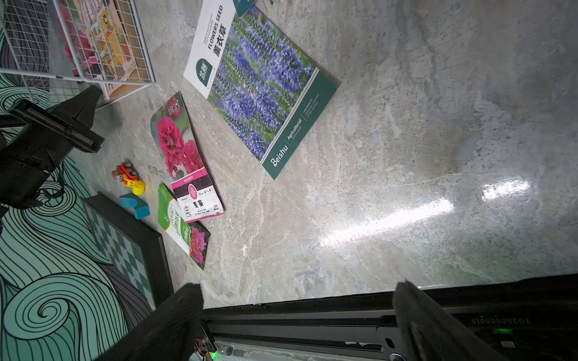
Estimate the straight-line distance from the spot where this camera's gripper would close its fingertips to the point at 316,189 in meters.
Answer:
0.12

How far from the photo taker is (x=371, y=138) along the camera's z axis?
170 millimetres

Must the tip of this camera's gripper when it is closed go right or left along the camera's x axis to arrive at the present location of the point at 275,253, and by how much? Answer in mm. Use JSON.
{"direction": "left", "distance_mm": 26}

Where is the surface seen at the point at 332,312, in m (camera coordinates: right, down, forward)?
(0.046, 0.149, 0.240)

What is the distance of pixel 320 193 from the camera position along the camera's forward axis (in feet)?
0.68

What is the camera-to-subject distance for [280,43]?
0.604 feet

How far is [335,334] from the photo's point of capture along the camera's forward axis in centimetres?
24.8

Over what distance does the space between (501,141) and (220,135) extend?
0.27 m

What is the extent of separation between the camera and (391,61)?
148mm

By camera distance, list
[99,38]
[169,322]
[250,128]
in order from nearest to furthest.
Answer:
1. [169,322]
2. [250,128]
3. [99,38]

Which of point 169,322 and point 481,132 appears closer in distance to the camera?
point 169,322

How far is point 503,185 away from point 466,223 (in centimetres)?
3.4

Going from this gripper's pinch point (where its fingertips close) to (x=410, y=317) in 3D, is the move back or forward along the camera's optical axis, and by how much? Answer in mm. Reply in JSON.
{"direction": "back", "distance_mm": 17}

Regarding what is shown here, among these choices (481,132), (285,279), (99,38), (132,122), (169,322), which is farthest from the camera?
(132,122)

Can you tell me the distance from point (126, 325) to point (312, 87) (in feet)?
2.88

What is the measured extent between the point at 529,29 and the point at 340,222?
0.572 feet

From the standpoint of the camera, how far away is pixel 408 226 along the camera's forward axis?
17.4cm

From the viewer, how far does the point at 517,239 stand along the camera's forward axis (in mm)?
141

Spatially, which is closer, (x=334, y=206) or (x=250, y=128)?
(x=334, y=206)

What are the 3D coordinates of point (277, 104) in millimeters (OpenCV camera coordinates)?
(-17, -69, 205)

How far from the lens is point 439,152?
0.488 ft

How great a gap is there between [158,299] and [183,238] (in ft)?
0.72

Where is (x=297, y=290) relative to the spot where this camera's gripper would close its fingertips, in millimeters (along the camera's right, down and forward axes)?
(5, 88, 172)

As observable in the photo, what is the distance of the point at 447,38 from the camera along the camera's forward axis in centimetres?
13.0

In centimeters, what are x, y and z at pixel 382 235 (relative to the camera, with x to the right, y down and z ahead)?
(8.2, 5.0, 18.8)

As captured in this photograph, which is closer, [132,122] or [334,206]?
[334,206]

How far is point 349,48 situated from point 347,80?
21mm
